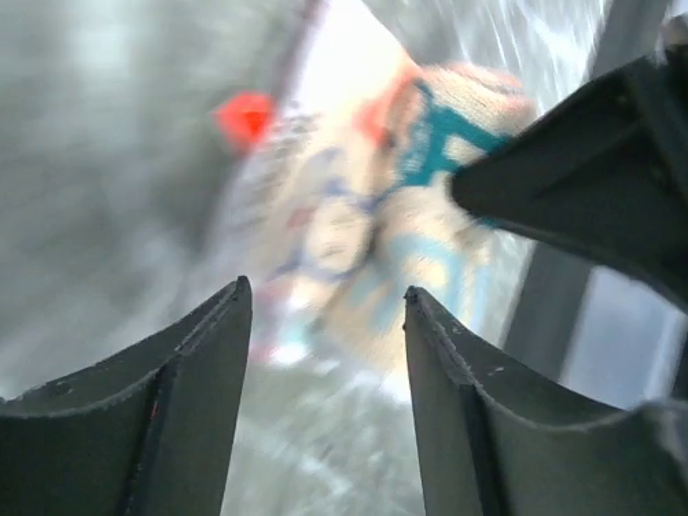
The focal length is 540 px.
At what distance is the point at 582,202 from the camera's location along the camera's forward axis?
18.0cm

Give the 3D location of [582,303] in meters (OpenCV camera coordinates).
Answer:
(0.201, 0.039, 0.451)

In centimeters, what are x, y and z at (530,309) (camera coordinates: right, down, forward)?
(13.2, 3.6, 38.1)

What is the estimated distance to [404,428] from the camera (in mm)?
298

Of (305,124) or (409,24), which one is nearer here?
(305,124)

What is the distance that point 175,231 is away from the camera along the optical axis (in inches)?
6.83

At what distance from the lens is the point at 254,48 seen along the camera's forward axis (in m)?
0.179

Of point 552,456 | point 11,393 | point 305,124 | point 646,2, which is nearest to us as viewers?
point 552,456

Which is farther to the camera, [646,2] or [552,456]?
[646,2]

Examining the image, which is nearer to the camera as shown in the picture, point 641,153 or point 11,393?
point 11,393

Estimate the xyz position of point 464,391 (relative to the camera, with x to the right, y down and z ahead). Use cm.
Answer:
(1.8, 2.0, 7.9)

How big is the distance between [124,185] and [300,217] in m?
0.064

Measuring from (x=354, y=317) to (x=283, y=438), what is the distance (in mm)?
64

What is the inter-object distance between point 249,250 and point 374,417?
0.414 feet

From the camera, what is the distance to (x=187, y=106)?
6.56 inches

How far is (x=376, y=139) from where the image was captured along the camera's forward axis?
0.699 ft

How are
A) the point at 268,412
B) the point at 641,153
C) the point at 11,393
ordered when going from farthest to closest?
the point at 268,412 → the point at 641,153 → the point at 11,393

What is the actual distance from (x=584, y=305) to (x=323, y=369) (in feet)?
0.982

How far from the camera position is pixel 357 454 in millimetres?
272

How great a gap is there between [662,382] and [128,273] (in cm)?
80.9

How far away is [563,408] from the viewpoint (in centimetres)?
7.0

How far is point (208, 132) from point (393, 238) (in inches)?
3.06

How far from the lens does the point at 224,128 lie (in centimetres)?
17.8
